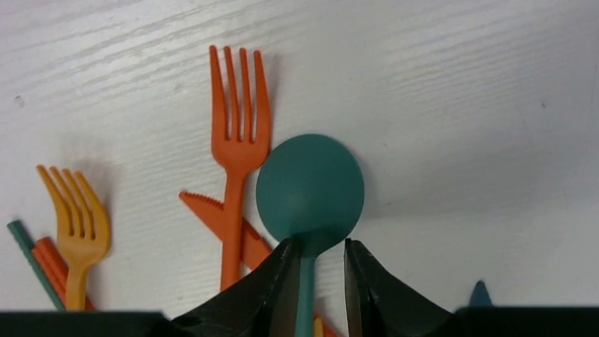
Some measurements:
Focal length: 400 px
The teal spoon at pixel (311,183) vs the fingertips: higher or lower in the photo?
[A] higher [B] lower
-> A
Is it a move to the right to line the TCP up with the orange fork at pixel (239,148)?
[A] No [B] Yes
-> A
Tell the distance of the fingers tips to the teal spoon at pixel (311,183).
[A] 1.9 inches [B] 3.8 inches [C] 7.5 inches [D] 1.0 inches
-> D
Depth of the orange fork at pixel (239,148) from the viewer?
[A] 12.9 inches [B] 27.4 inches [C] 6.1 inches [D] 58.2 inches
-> C
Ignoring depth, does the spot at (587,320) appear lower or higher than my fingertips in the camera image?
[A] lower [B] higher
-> A
